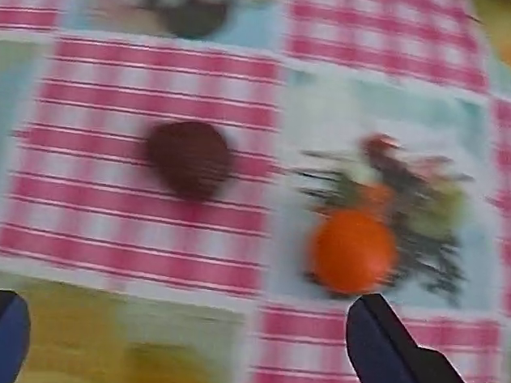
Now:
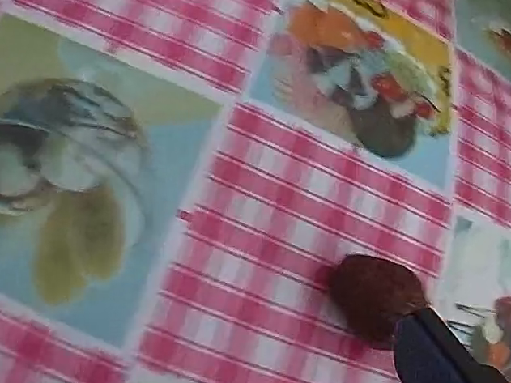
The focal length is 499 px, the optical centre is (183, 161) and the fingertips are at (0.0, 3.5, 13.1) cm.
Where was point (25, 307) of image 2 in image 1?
out of view
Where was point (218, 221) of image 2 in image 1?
[46, 131]
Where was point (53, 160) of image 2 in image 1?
out of view
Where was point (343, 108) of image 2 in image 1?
[152, 10]
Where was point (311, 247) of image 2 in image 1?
[133, 132]
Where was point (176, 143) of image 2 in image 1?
[10, 83]
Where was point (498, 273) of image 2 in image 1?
[357, 114]
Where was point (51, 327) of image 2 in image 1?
out of view
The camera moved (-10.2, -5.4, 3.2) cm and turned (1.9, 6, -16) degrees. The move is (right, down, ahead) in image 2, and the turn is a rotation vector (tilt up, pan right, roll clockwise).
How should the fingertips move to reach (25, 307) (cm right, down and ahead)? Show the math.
Match in image 1: out of view, so can't triangulate
Estimated depth ≈ 17.2 cm
Right of the camera ≈ -5.8 cm
Down from the camera ≈ 5.4 cm
From the fingertips = (right, down, depth) - fingertips = (-5.8, 5.4, 17.2) - (0.0, 3.5, 13.1) = (-5.8, 1.9, 4.1) cm
Between the fingers? no
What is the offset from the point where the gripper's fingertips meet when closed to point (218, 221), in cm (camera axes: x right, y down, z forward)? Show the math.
Match in image 1: (46, 131)
Lens distortion: small
Without the rotation = (46, 131) rotated by (-1.9, -6, 16) degrees = (1, 102)
Parallax in x = 1 - 218 = -217 px
Pixels from centre = 1 - 183 = -182 px
Depth = (focal length * move right - pixels from centre * move ahead) / parallax = (499 * (-10.2) - (-182) * 3.2) / (-217) = (-5089.8 - (-582.4)) / (-217) = -4507.4 / (-217) = 20.8 cm
Right of the camera = (x - centre x) * depth / focal length = (218 - 183) * 20.8 / 499 = 1.5 cm
Down from the camera = (y - centre y) * depth / focal length = (221 - 161) * 20.8 / 499 = 2.5 cm
From the fingertips = (right, down, depth) - fingertips = (1.5, 2.5, 20.8) - (0.0, 3.5, 13.1) = (1.5, -1.0, 7.7) cm
Between the fingers? no
